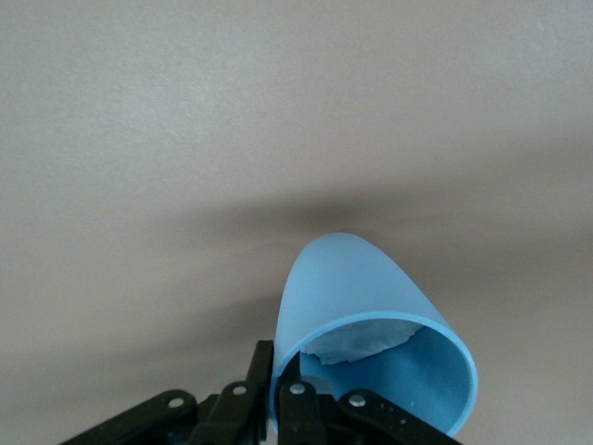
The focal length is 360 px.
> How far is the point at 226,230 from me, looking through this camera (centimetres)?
25.1
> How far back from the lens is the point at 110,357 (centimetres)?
25.9
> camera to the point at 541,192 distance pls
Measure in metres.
0.277
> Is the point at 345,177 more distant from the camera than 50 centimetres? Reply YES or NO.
NO
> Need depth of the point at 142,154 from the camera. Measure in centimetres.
23.3
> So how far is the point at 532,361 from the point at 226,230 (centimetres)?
28.5
